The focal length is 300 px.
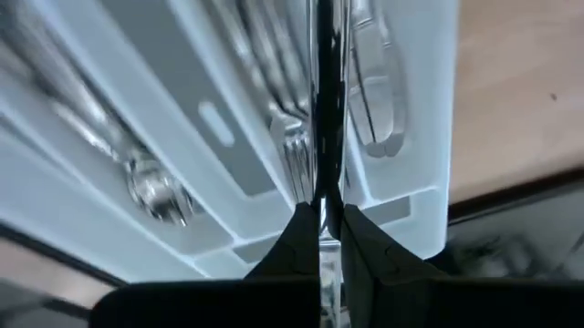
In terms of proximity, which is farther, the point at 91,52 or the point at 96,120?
the point at 96,120

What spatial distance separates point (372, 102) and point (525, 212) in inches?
11.01

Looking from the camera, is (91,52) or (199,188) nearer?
(91,52)

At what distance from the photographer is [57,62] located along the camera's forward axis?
0.16 m

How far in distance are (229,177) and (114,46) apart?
5.11 inches

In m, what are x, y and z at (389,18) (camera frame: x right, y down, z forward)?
(0.056, -0.085, 0.170)

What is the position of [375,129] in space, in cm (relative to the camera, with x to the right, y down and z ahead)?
(6.3, -2.7, 22.5)

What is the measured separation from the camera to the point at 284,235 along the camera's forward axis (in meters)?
0.08

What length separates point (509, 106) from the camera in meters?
0.25

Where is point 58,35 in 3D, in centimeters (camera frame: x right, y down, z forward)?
(-11.7, -6.5, 14.7)

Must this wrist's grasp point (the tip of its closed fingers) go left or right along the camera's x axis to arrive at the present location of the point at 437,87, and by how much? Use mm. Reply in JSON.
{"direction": "right", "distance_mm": 78}

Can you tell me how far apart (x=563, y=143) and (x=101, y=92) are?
0.40 metres

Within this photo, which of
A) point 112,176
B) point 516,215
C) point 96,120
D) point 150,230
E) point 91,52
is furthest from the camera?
point 516,215

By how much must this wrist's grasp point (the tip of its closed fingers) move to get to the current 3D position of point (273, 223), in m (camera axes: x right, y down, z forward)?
(-0.028, 0.033, 0.155)

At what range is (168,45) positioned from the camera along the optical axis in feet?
0.57

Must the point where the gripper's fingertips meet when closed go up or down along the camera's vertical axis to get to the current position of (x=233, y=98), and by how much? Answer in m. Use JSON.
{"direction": "up", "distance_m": 0.058}

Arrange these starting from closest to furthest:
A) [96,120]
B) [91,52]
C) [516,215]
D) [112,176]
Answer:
[91,52] < [96,120] < [112,176] < [516,215]

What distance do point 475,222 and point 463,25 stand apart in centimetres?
24.7

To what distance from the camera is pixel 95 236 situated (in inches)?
9.59

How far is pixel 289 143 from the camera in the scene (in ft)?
0.69

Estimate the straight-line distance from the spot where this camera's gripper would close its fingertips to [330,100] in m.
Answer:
0.04

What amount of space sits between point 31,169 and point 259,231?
0.579 ft

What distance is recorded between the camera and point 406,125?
222 millimetres

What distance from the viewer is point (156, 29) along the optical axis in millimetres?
166

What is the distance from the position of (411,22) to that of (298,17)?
0.208 ft

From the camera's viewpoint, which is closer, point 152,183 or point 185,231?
point 152,183

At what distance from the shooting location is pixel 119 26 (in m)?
0.16
